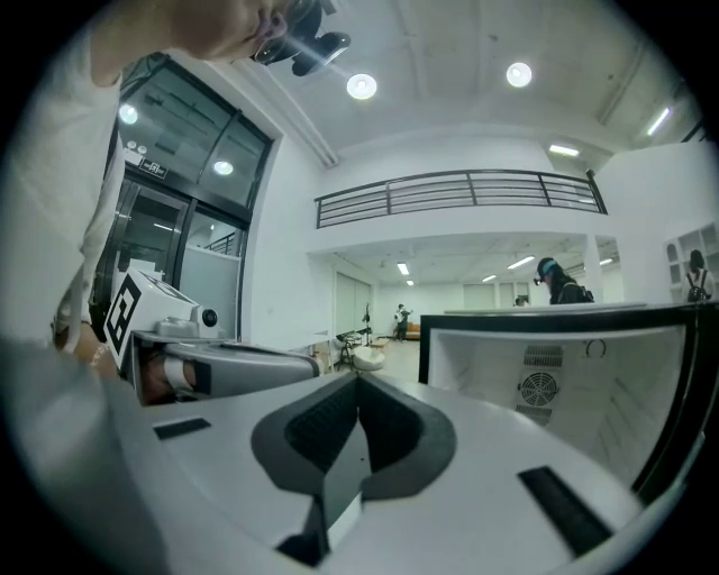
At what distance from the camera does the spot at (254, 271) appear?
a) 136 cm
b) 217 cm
b
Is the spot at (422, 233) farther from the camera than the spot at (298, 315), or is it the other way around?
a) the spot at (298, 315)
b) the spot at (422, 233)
a
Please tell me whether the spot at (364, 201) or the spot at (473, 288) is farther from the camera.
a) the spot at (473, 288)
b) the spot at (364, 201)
a
